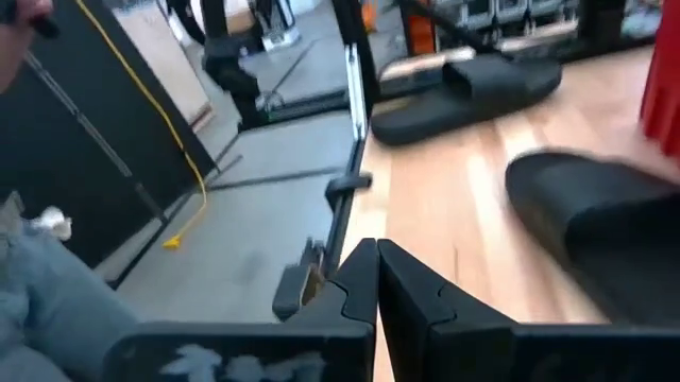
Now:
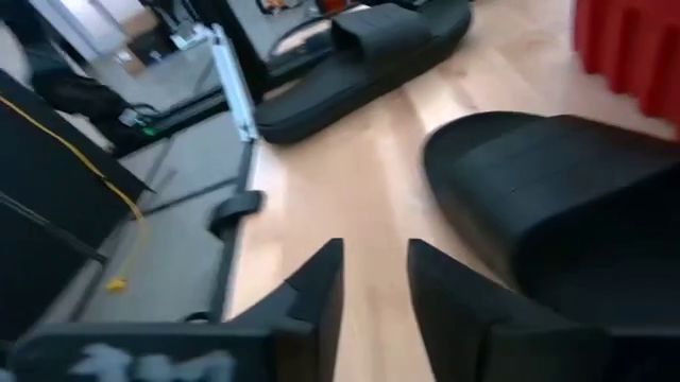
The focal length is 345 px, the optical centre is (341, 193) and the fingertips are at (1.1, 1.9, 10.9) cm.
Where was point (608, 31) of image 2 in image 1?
[666, 110]
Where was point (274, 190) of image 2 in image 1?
[381, 175]
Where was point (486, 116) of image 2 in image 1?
[558, 155]
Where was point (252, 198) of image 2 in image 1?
[363, 178]
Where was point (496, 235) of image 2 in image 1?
[554, 222]
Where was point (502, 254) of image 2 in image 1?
[557, 232]
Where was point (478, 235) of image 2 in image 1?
[541, 222]
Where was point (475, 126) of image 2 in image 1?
[548, 160]
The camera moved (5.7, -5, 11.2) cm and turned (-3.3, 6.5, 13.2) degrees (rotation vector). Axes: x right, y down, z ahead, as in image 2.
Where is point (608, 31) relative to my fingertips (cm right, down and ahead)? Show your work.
In image 1: (666, 110)
Lens distortion: small
With the camera's turn undone = (666, 110) rotated by (3.3, -6.5, -13.2) degrees = (578, 34)
Disparity in x = 578 - 608 = -30 px
Pixels from centre = 578 - 341 = 237 px
Depth = (focal length × move right - pixels from centre × move ahead) / disparity = (345 × 5.7 - 237 × 11.2) / (-30) = (1966.5 - 2654.4) / (-30) = -687.9 / (-30) = 22.9 cm
Right of the camera ≈ 18.0 cm
Down from the camera ≈ -11.0 cm
From the fingertips = (right, down, depth) - fingertips = (18.0, -11.0, 22.9) - (1.1, 1.9, 10.9) = (16.9, -12.9, 12.0) cm
If I closed now, would that point be between the fingertips? no
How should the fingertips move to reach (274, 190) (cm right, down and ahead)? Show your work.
In image 1: (381, 175)
Lens distortion: small
With the camera's turn undone = (381, 175) rotated by (3.3, -6.5, -13.2) degrees = (335, 151)
Disparity in x = 335 - 274 = 61 px
Pixels from centre = 335 - 341 = -6 px
Depth = (focal length × move right - pixels from centre × move ahead) / disparity = (345 × 5.7 - (-6) × 11.2) / 61 = (1966.5 - (-67.2)) / 61 = 2033.7 / 61 = 33.3 cm
Right of the camera = (x - centre x) × depth / focal length = (274 - 341) × 33.3 / 345 = -6.5 cm
Down from the camera = (y - centre y) × depth / focal length = (190 - 193) × 33.3 / 345 = -0.3 cm
From the fingertips = (right, down, depth) - fingertips = (-6.5, -0.3, 33.3) - (1.1, 1.9, 10.9) = (-7.6, -2.2, 22.4) cm
If I closed now, would that point be between the fingertips? no
